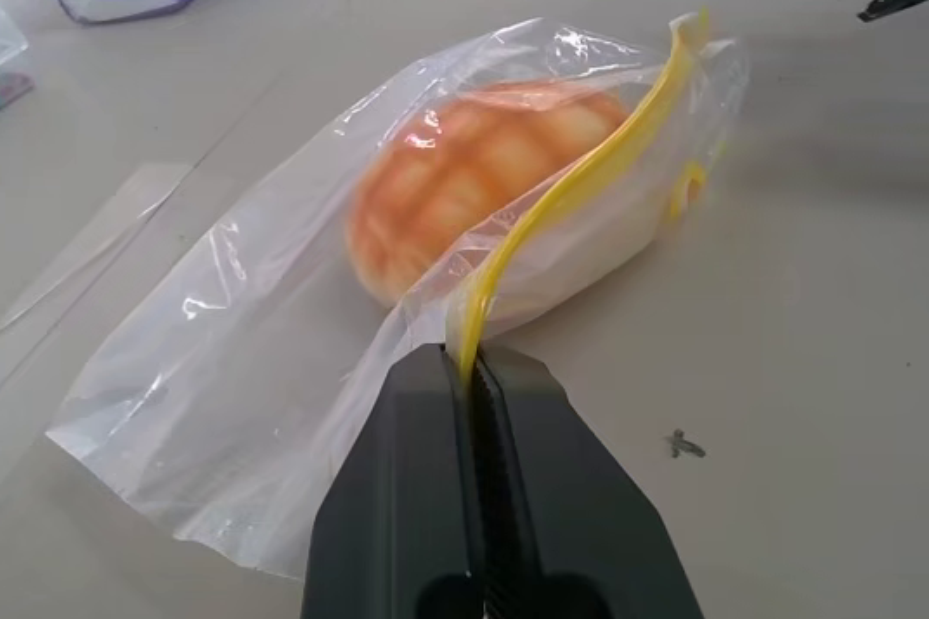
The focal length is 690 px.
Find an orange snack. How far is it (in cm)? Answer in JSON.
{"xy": [468, 155], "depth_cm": 18.7}
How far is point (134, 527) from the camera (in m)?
0.172
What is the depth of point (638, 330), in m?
0.177
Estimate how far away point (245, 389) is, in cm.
19.5
